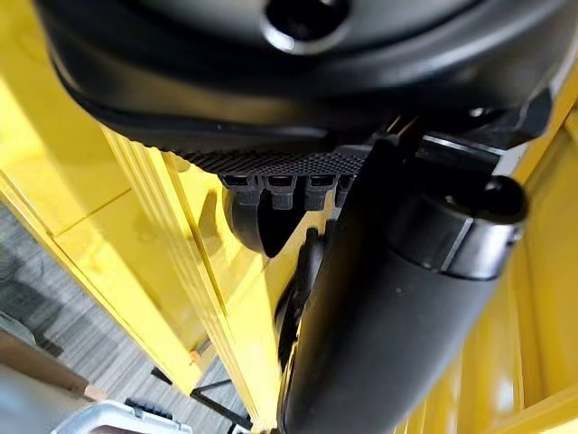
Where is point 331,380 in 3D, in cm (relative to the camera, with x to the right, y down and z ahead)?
(1.0, 4.6, 8.3)

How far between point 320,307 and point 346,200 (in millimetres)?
32

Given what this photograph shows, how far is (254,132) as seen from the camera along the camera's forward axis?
0.197ft

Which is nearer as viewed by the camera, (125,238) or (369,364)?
(369,364)

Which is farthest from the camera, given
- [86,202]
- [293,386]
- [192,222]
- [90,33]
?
[86,202]

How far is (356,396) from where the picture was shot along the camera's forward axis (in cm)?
8.3

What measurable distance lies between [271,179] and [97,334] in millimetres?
948

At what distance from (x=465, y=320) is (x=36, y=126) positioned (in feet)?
2.060

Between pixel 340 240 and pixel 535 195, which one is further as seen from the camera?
pixel 535 195

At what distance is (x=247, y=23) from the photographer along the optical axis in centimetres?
4.1

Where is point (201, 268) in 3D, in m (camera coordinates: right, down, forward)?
(-0.095, 0.038, 0.266)

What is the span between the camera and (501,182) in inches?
2.09

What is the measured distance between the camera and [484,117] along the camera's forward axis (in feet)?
0.161

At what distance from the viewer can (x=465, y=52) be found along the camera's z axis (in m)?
0.039

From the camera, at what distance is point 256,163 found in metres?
0.087

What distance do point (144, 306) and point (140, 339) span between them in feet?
0.334

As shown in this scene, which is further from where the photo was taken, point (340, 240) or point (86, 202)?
point (86, 202)

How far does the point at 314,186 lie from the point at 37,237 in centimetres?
61.7

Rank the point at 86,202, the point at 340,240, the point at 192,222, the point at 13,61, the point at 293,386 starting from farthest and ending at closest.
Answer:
the point at 86,202 → the point at 13,61 → the point at 192,222 → the point at 293,386 → the point at 340,240

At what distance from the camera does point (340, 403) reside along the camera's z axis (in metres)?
0.087

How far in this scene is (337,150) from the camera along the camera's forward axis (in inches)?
3.20

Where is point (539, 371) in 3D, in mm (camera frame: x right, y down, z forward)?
(246, 145, 276)

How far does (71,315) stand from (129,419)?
18.21 inches
